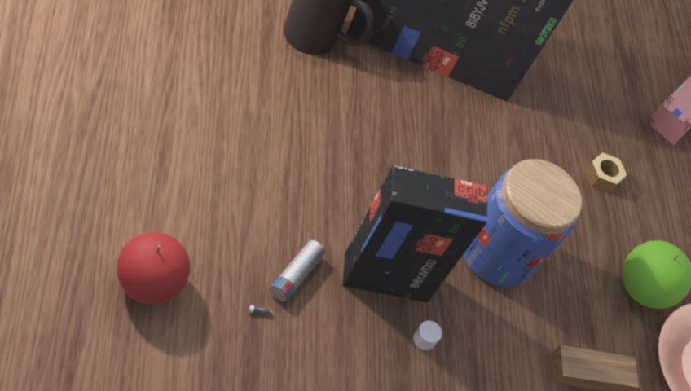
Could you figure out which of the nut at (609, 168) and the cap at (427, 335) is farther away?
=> the nut
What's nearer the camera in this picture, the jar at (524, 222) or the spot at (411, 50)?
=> the jar at (524, 222)
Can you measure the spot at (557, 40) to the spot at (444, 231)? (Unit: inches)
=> 19.1 in
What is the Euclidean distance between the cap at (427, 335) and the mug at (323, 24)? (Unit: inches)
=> 14.8 in
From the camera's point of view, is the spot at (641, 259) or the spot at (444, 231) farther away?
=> the spot at (641, 259)
